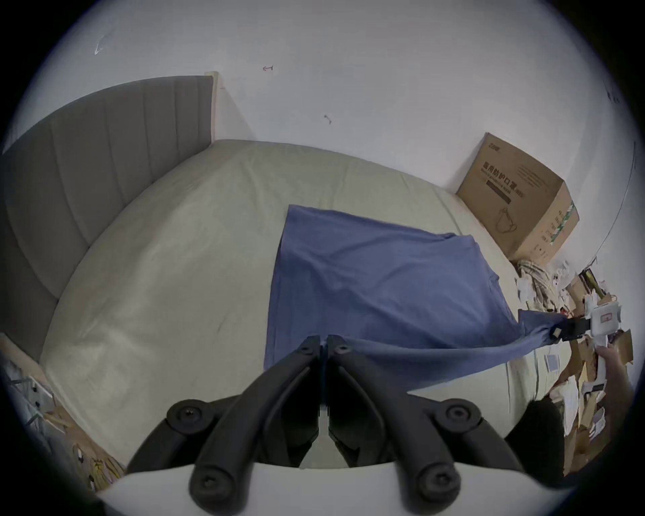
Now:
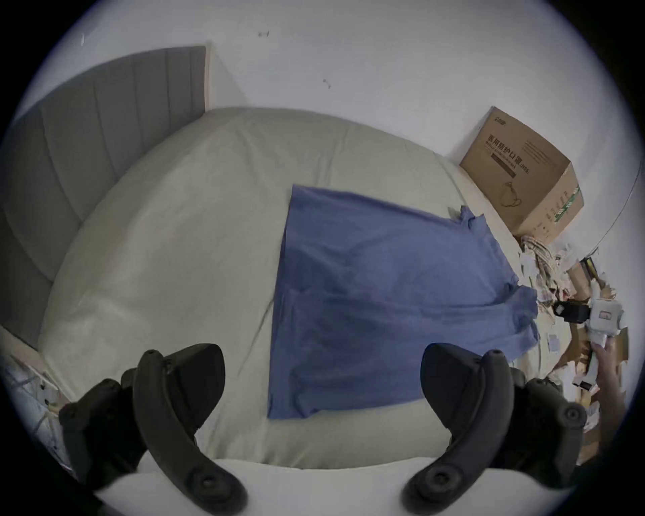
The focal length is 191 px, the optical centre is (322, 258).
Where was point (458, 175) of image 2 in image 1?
[454, 206]
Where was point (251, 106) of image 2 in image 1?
[256, 139]
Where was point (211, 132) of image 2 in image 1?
[217, 166]
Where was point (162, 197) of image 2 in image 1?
[170, 231]
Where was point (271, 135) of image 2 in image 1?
[275, 172]
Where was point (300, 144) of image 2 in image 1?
[302, 183]
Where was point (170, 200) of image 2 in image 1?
[178, 235]
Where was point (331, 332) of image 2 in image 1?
hidden
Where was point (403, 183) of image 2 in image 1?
[400, 220]
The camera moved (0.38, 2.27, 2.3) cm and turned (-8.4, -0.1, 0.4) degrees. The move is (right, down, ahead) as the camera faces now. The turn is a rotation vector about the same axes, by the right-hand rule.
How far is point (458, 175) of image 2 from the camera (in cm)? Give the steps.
Match in image 1: (454, 206)
Lens distortion: too large to triangulate
Depth by eye ≈ 74.6 cm
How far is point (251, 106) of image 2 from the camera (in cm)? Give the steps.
Match in image 1: (256, 139)
Lens distortion: too large to triangulate
Depth by eye ≈ 70.9 cm
